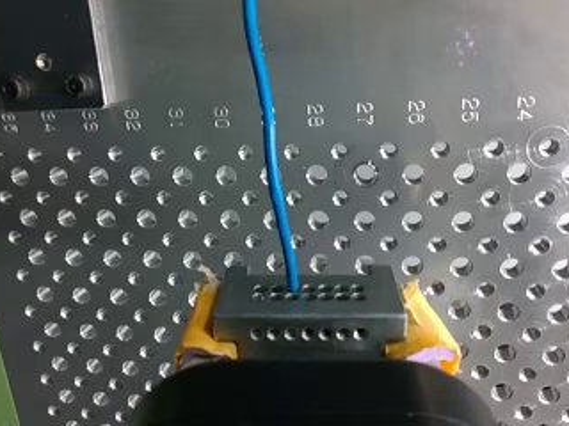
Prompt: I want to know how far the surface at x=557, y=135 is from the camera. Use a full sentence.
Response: The camera sees the surface at x=557, y=135 at a depth of 20.2 cm.

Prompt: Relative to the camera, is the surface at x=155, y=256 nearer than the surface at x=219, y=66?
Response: No.

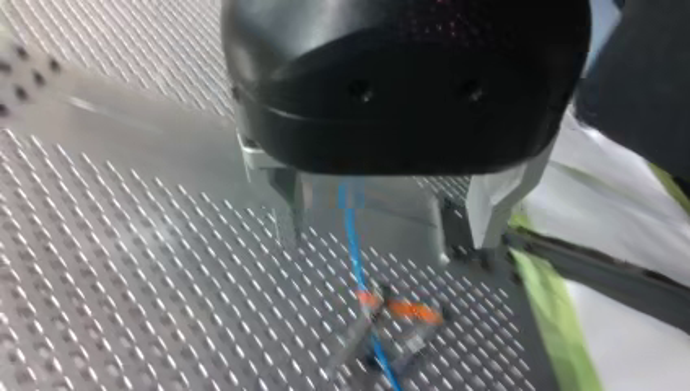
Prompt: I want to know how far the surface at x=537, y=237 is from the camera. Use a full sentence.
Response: The camera sees the surface at x=537, y=237 at a depth of 60.5 cm.

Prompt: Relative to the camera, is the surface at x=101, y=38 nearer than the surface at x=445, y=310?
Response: No.

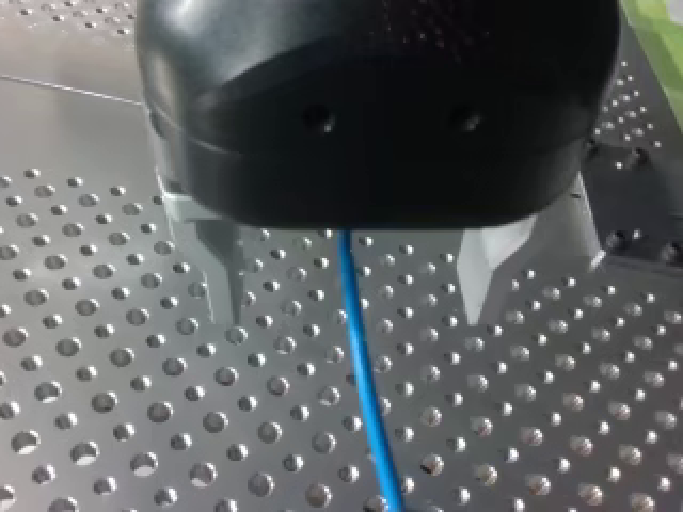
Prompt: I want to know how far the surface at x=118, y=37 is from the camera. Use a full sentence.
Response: The camera sees the surface at x=118, y=37 at a depth of 39.2 cm.

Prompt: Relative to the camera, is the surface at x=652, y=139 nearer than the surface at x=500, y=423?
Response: No.

